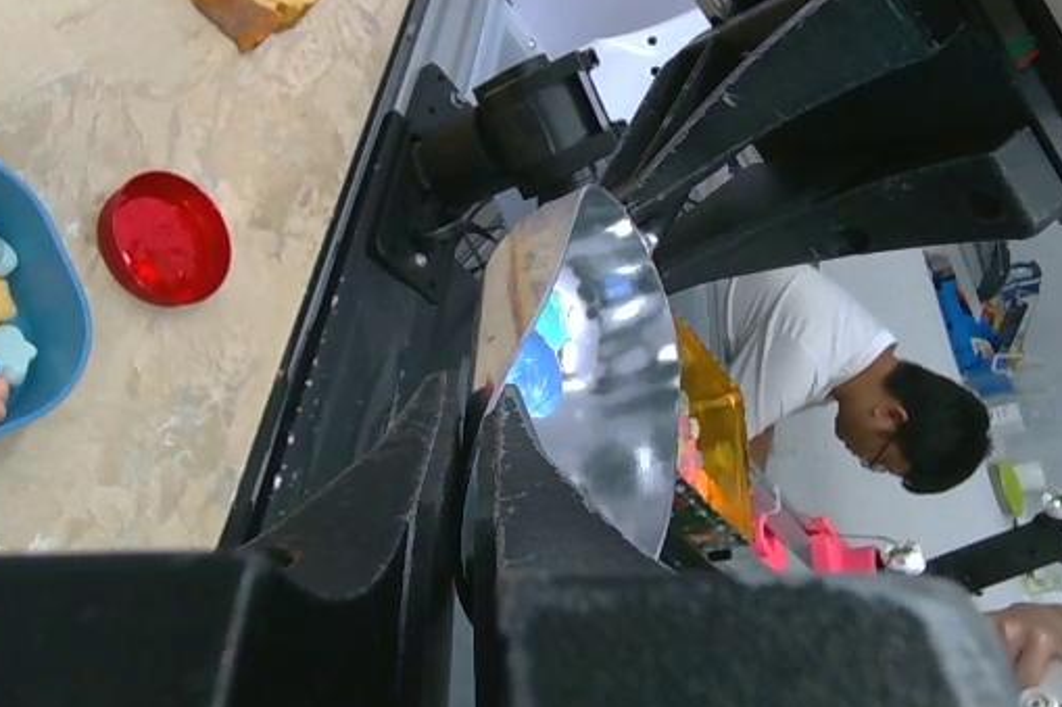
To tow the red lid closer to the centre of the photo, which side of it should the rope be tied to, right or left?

right

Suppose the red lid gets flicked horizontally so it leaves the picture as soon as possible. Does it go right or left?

left

